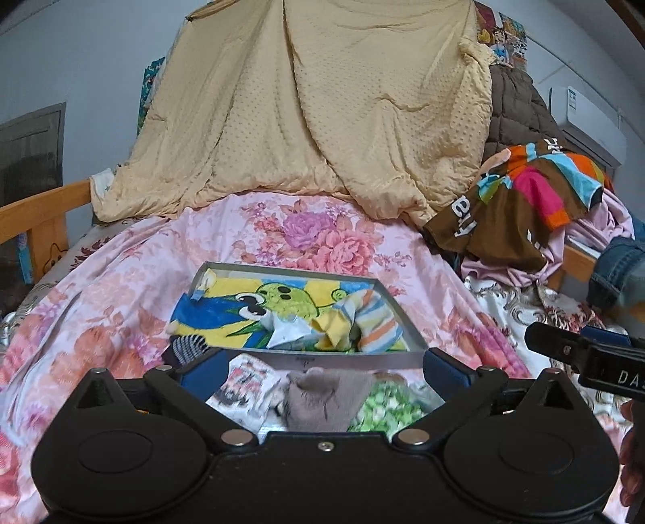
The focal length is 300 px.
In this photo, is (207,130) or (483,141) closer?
(483,141)

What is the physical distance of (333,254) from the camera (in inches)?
26.64

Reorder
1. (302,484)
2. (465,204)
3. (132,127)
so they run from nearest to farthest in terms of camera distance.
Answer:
(302,484), (465,204), (132,127)

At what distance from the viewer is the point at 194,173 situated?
0.747 metres

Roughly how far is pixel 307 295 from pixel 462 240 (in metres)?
0.410

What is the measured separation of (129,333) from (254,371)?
0.503 feet

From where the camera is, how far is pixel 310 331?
38.2cm

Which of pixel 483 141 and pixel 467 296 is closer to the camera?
pixel 467 296

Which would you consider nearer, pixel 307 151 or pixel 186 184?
pixel 186 184

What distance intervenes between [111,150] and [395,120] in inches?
46.61

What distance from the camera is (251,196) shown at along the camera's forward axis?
72.6 centimetres

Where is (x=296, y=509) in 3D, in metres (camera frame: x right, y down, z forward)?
(-0.005, 0.040, 0.040)

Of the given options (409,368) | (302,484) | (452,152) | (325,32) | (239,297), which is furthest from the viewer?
(325,32)

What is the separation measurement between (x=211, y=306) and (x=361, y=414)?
0.300m

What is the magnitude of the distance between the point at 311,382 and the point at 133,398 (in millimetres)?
214

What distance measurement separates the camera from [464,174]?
0.738 m

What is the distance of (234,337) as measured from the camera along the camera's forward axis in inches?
15.92

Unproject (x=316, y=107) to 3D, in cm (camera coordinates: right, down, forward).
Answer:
(-2.9, -54.1, 84.8)

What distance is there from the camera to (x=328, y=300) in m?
0.554

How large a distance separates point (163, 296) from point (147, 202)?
1.194ft

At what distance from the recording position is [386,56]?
2.927ft

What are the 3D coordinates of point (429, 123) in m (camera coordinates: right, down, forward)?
(0.334, -0.501, 0.845)

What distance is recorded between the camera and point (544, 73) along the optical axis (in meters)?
1.061
